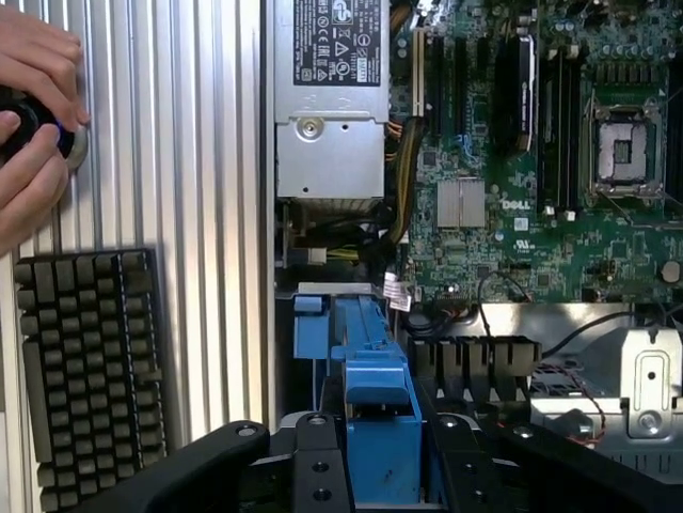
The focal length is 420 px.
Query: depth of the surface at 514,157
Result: 34.8 cm
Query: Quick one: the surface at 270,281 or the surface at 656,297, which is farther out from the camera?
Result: the surface at 656,297
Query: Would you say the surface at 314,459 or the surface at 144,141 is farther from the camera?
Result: the surface at 144,141
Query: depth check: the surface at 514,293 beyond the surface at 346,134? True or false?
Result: true
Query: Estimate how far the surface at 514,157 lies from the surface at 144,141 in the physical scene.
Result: 34.5 cm
